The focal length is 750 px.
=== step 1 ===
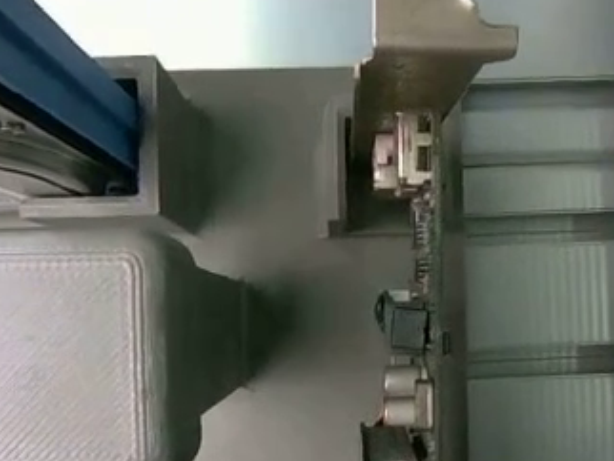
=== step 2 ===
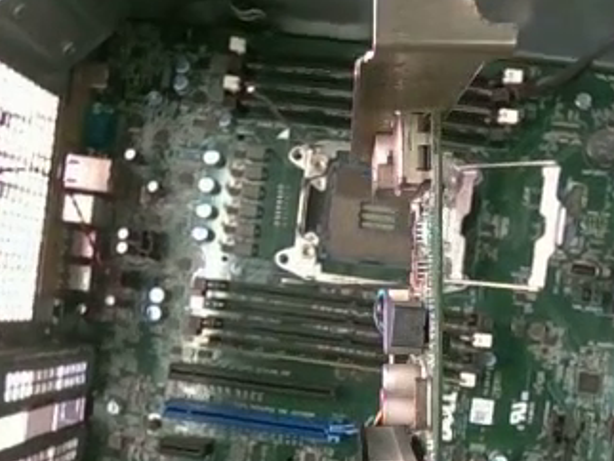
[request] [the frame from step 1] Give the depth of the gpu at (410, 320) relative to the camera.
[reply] 6.1 inches
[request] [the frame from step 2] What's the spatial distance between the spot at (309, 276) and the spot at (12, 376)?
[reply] 6.0 inches
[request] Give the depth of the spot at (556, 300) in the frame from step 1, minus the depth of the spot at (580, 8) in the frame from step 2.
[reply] -4.3 inches
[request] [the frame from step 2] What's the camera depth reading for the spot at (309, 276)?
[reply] 15.8 inches
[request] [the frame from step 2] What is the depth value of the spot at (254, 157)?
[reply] 16.1 inches
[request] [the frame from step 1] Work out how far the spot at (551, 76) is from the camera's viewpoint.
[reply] 8.8 inches
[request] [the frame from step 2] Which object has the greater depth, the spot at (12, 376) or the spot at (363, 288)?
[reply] The spot at (363, 288)
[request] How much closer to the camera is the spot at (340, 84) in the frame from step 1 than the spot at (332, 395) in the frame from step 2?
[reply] 6.6 inches
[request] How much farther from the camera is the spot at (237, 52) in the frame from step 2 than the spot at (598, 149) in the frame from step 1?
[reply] 7.1 inches
